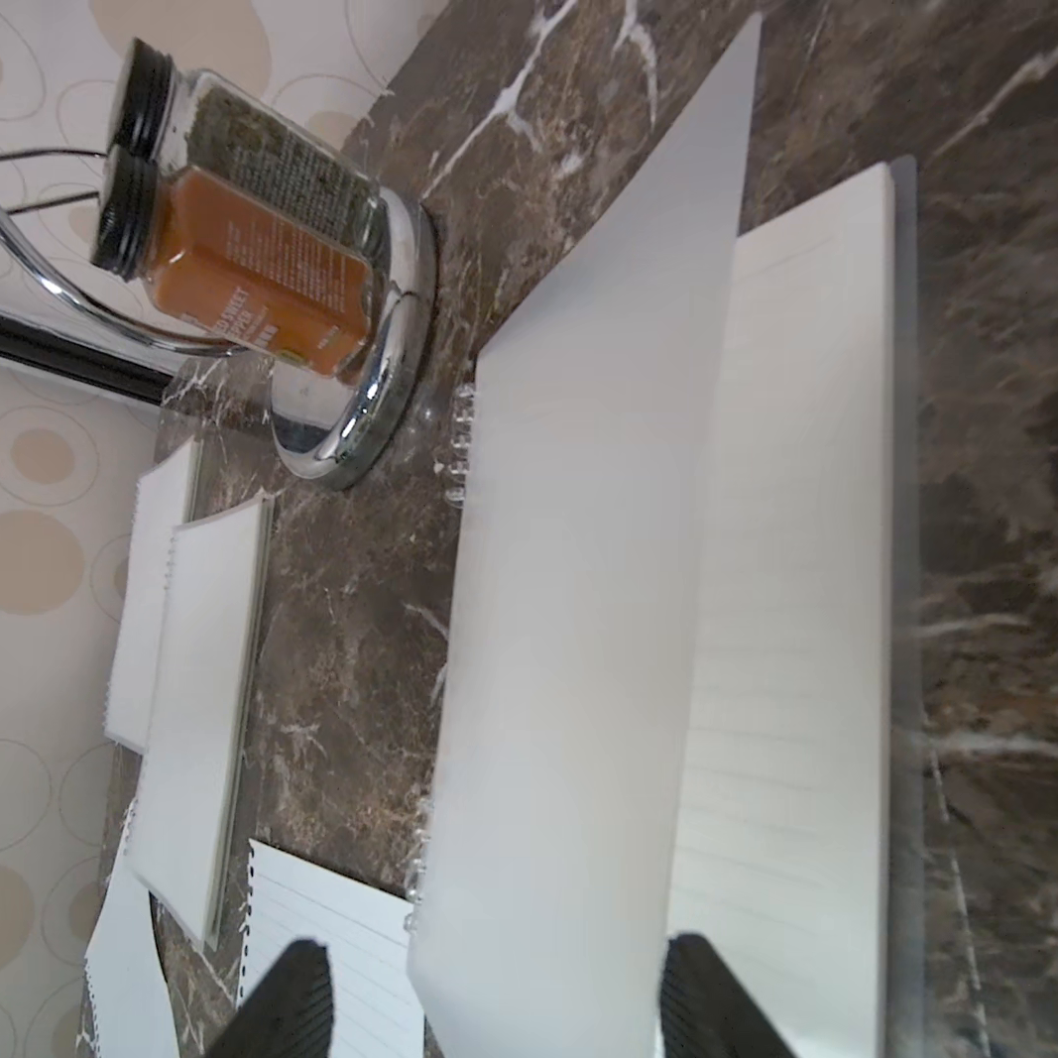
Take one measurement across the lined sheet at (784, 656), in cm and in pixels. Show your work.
True size ≈ 4.4 cm
Edges: (695, 655), (890, 658)
Apparent size = √((890 − 695)² + (658 − 655)²) = 195 px
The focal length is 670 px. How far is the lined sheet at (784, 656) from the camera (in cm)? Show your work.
Depth = focal length × true size / apparent size = 670 × 4.4 / 195 = 15.1 cm
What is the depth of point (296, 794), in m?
0.34
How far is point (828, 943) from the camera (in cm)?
13.9
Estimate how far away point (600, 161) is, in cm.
23.3
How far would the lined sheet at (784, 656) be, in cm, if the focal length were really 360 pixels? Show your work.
Depth = focal length × true size / apparent size = 360 × 4.4 / 195 = 8.1 cm
